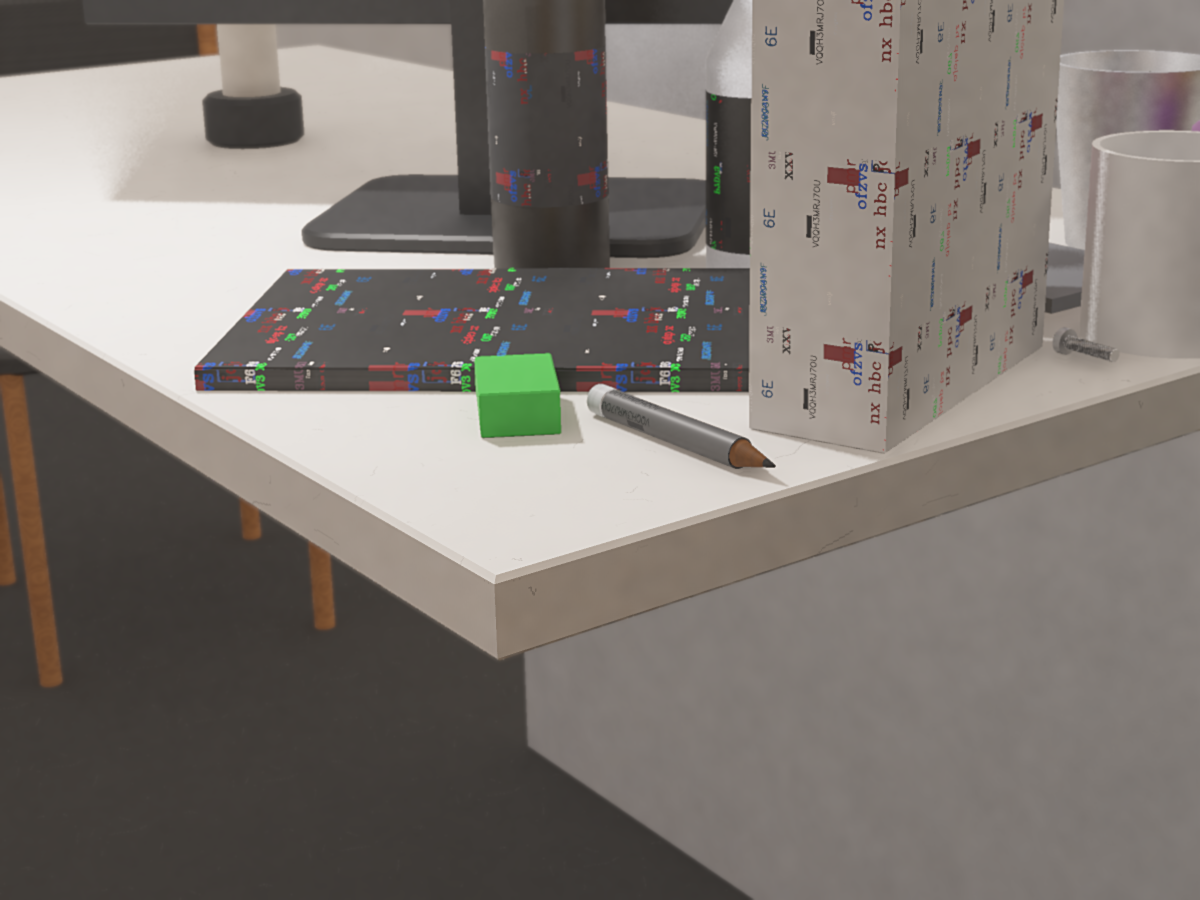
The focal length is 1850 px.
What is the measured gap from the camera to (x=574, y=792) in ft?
7.135

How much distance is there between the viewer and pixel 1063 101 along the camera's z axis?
0.957m

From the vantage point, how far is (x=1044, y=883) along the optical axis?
1.596 m

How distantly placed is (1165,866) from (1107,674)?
159 millimetres

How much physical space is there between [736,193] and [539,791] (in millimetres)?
1378

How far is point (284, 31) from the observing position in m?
3.861

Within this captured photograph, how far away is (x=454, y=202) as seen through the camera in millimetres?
1078

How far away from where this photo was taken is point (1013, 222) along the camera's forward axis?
2.480ft

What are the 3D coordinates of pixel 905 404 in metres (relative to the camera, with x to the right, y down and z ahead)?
(0.114, -0.017, 0.693)

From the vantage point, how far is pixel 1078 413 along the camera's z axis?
0.739 metres

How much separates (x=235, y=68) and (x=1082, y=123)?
2.052 feet

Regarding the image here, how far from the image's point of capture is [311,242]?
1014 mm

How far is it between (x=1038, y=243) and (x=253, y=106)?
68.6cm

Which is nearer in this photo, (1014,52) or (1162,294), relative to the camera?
(1014,52)

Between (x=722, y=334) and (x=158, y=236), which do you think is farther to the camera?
(x=158, y=236)

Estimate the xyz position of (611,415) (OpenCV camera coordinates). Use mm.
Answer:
(4, -13, 721)

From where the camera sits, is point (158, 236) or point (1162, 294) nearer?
point (1162, 294)

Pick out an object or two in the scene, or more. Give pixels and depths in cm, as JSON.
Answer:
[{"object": "marker", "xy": [676, 428], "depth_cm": 69.1}, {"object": "bolt", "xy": [1072, 343], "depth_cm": 79.3}]
